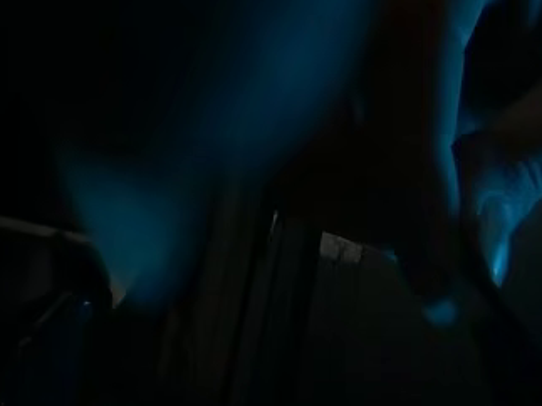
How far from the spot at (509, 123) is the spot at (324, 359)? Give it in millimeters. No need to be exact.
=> about 640 mm
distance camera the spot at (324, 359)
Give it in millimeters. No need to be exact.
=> about 749 mm
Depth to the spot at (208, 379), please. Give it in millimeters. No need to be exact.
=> about 739 mm
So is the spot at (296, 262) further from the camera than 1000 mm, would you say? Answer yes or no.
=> no
